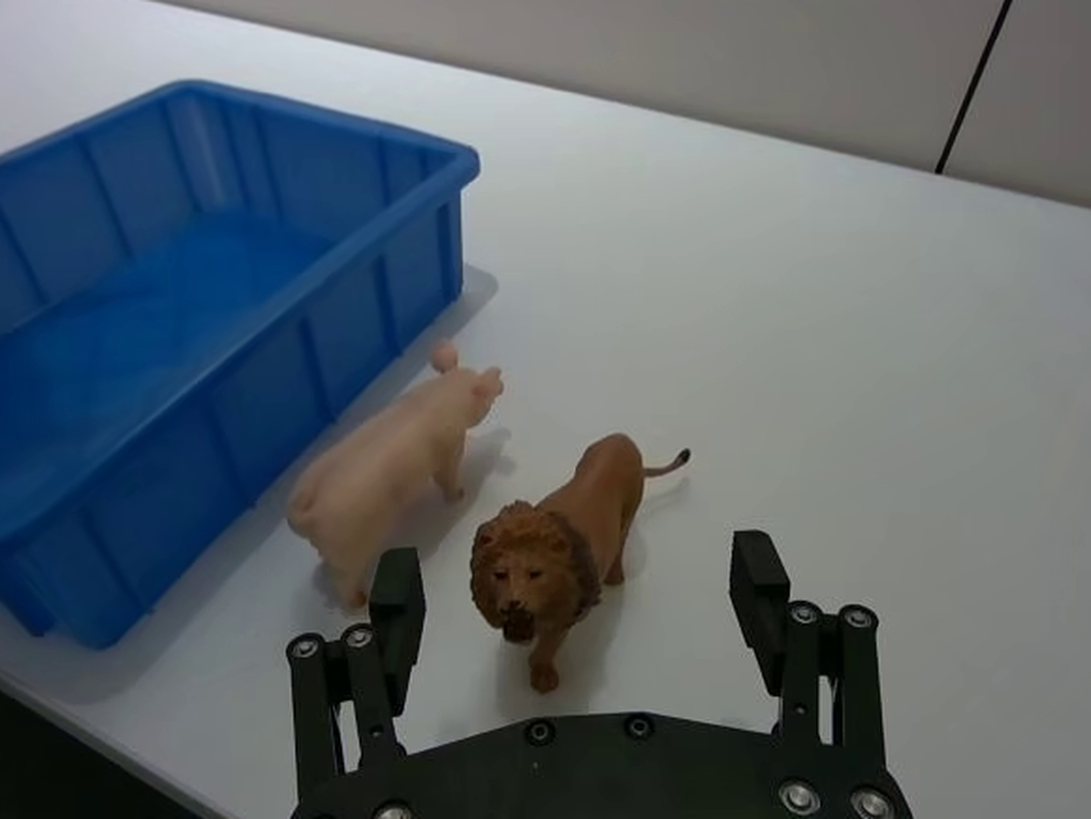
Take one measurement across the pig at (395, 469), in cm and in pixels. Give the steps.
Physical span ≈ 8.6 cm
Opposite edges: (319, 554), (489, 367)
Span in the image = sqrt((489 - 319)^2 + (554 - 367)^2) = 253 px
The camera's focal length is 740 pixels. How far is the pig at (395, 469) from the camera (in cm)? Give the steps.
Distance = focal length * physical span / span in the image = 740 * 8.6 / 253 = 25.2 cm
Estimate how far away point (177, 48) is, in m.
0.607
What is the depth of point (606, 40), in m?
0.551
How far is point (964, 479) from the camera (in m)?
0.301
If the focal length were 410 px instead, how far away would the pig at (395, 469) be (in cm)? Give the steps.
Distance = focal length * physical span / span in the image = 410 * 8.6 / 253 = 13.9 cm
